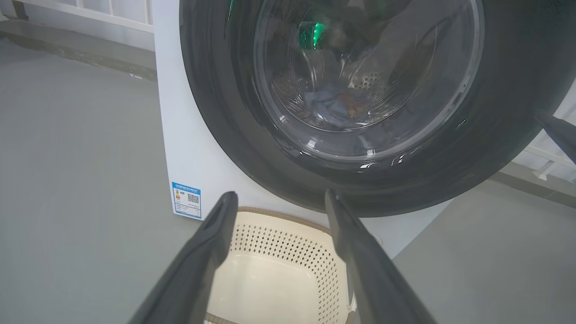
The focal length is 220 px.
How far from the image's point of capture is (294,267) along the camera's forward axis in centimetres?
47.1

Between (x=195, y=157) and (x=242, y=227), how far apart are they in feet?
0.552

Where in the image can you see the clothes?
(335, 105)

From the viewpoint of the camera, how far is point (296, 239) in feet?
1.483

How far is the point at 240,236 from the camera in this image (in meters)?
0.457

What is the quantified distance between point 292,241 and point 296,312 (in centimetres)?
12.8

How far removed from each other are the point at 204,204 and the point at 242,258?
0.462ft

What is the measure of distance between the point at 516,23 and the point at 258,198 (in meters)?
0.450

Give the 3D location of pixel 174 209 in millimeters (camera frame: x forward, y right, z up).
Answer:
(480, -250, -119)

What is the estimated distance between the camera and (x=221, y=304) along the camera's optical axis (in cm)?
39.9

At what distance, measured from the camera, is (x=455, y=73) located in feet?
0.967

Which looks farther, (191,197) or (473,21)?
(191,197)

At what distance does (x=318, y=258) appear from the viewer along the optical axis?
44.7 centimetres

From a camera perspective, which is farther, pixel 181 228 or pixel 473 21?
pixel 181 228

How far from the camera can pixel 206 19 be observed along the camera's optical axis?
25.3 cm

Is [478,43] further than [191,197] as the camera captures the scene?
No

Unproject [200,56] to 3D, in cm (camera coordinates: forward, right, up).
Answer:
(26.8, -10.9, 12.3)

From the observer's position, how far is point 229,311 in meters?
0.395
